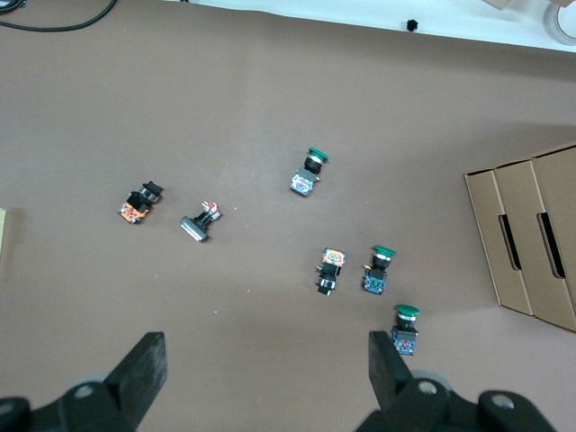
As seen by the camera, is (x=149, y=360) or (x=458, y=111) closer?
(x=149, y=360)

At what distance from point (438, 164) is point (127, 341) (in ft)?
2.066

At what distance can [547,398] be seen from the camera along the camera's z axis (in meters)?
0.604

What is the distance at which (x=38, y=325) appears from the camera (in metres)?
0.606

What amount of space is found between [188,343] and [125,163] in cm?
33.5

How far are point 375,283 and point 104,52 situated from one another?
62.5 cm

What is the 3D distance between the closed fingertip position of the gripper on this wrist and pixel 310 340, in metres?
0.471

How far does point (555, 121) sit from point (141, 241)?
76.2cm

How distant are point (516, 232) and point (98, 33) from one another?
76.9 centimetres

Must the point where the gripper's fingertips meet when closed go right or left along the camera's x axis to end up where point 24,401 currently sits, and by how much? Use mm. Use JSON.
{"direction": "left", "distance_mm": 66}

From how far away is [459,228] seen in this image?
60.9cm

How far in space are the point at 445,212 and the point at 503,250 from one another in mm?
109

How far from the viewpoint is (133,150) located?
612mm

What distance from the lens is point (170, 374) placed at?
1.986ft

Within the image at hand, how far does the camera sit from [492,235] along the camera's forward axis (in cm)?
57.1

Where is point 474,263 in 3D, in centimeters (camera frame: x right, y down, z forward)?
(32.4, 8.0, 60.8)

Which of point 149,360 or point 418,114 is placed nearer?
point 149,360

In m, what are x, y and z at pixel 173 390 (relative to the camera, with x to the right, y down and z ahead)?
(-0.205, 0.302, 0.605)

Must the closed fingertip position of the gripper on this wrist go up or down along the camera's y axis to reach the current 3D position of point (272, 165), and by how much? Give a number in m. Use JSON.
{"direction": "up", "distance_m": 0.152}

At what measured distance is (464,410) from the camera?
4.00 inches

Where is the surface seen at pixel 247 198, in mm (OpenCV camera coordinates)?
(-75, -33, 610)

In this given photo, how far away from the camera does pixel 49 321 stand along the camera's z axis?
60.7cm

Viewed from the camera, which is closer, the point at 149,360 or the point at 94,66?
the point at 149,360

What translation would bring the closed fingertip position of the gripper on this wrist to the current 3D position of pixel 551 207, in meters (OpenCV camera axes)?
(0.339, -0.072, 0.269)

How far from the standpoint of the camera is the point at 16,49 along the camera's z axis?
615mm
